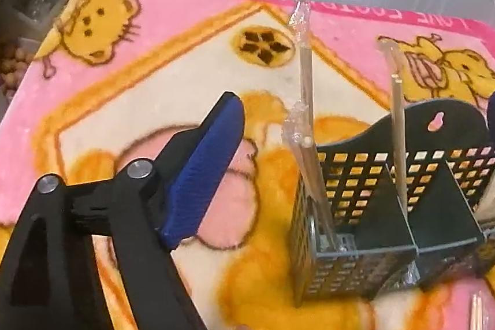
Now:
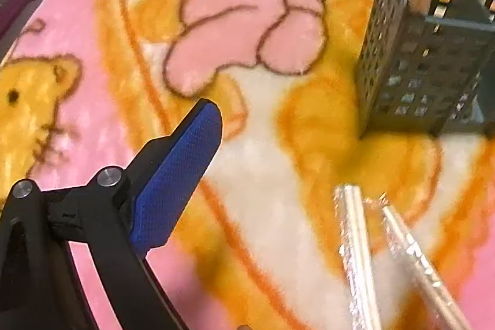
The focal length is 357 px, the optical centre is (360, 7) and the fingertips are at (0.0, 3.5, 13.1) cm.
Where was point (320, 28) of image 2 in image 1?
[251, 193]
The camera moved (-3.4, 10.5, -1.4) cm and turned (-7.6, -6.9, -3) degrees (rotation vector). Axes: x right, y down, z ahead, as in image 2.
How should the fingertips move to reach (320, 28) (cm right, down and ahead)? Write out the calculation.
In image 1: (251, 193)
Lens distortion: too large to triangulate
Depth ≈ 32.6 cm
Right of the camera = (x - centre x) · depth / focal length = (320 - 360) · 32.6 / 357 = -3.7 cm
Down from the camera = (y - centre y) · depth / focal length = (28 - 7) · 32.6 / 357 = 1.9 cm
Offset = (right, down, depth) - fingertips = (-3.7, 1.9, 32.6) - (0.0, 3.5, 13.1) = (-3.7, -1.6, 19.5) cm
Between the fingers? no
